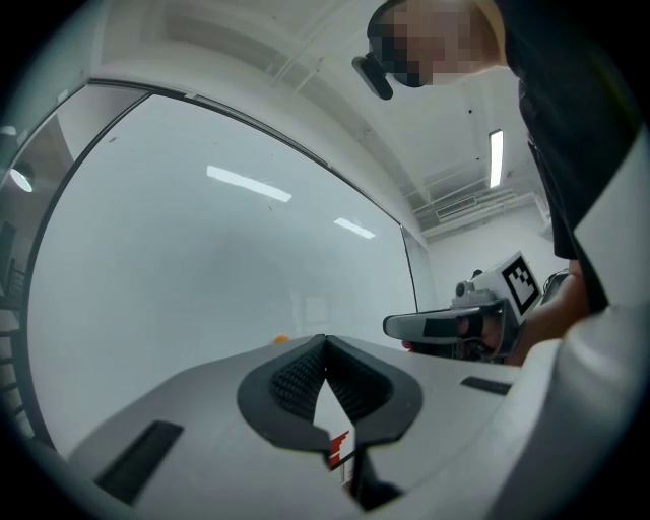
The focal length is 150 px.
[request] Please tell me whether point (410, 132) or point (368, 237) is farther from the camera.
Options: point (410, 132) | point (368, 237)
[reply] point (410, 132)
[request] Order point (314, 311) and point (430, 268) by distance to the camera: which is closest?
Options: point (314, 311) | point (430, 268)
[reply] point (314, 311)
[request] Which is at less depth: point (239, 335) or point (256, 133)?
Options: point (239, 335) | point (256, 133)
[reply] point (239, 335)
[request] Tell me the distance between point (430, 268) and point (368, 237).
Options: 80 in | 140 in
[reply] 140 in
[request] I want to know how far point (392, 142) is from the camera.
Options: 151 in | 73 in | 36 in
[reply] 73 in
